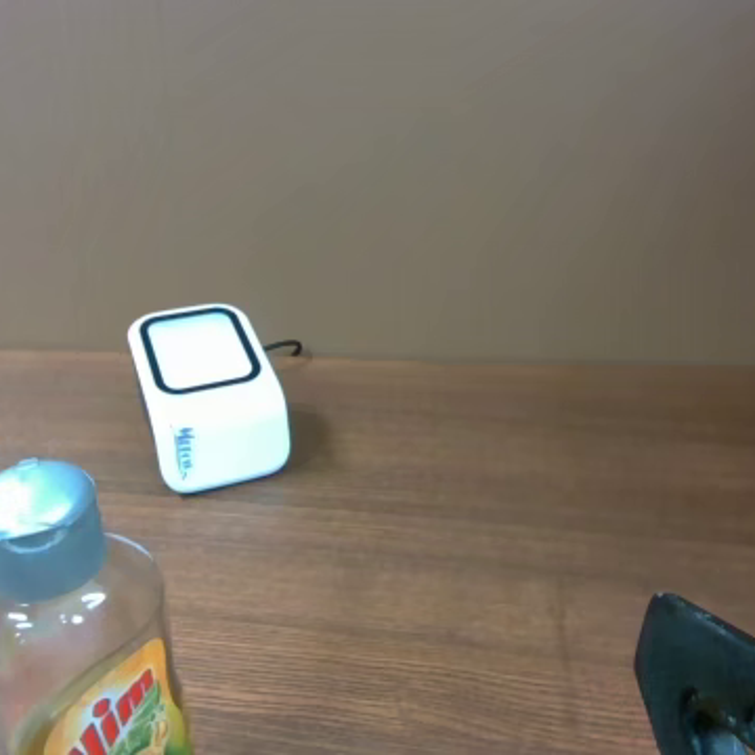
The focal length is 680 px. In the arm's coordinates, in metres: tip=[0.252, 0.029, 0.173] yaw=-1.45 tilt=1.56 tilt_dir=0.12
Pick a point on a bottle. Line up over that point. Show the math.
Bottle: at (76, 691)
Spot straight below the gripper: below the picture
Error right in the picture: about -0.065 m
Error up in the picture: about 0.055 m
Picture right, in the arm's axes = (cos(yaw), sin(yaw)) = (cos(-1.45), sin(-1.45)) = (0.121, -0.993)
Picture up, in the arm's axes = (-sin(yaw), cos(yaw)) = (0.993, 0.121)
Move = error right * picture right + error up * picture up = -0.065 * (0.121, -0.993) + 0.055 * (0.993, 0.121) = (0.047, 0.071) m
Target = tip + move = (0.252, 0.029) + (0.047, 0.071) = (0.299, 0.100) m
Length of the move = sqrt(0.047^2 + 0.071^2) = 0.085 m
Lined up already (within 0.02 m)? 0.085 >= 0.02, so no
